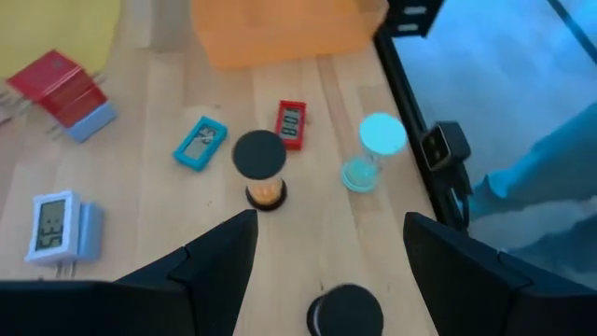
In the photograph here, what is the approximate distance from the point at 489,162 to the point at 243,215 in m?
1.480

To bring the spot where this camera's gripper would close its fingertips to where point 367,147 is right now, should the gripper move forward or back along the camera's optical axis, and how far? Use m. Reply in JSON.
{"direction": "forward", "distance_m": 0.162}

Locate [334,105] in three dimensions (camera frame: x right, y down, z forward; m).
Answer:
(0.045, -0.089, 0.408)

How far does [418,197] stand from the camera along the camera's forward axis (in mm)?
358

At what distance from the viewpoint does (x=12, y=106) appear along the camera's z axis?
37.9 cm

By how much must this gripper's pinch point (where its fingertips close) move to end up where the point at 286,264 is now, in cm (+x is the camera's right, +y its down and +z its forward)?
(-2.5, 7.9, 20.7)

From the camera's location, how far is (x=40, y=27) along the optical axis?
0.438m

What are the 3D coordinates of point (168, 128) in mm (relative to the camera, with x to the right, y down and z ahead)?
(-167, -54, 378)

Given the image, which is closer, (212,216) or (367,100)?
(212,216)

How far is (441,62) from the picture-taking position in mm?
1564

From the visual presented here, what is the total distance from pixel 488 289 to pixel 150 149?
37.7 centimetres

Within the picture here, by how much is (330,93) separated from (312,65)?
0.055 metres

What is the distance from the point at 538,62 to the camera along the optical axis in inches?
62.78

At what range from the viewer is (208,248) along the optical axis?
7.4cm

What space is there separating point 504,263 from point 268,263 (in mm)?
272

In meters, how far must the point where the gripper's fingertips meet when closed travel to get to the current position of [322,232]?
0.229

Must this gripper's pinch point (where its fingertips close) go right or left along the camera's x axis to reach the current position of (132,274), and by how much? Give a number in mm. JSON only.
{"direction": "left", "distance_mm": 45}

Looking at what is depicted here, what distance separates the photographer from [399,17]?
65.9 centimetres

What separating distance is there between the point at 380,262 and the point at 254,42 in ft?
1.026

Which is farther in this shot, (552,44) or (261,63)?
(552,44)

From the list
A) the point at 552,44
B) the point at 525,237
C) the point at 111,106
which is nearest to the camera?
the point at 111,106

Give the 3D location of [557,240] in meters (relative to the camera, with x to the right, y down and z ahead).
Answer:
(0.890, 0.241, 1.037)

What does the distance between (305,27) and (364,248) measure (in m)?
0.285

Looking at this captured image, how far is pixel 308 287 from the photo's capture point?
0.308 m

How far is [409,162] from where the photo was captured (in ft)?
1.237

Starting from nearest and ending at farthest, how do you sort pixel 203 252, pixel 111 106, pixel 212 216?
1. pixel 203 252
2. pixel 212 216
3. pixel 111 106
